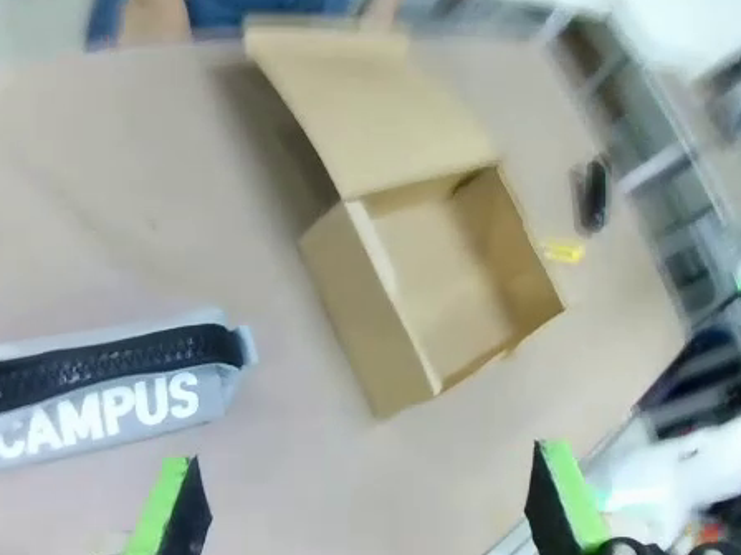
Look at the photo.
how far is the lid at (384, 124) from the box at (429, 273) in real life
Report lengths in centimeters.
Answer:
17 centimeters
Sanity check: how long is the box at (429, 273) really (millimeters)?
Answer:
395 millimeters
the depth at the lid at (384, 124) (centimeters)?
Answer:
56 centimeters
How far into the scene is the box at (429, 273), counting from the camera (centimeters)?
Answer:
64 centimeters
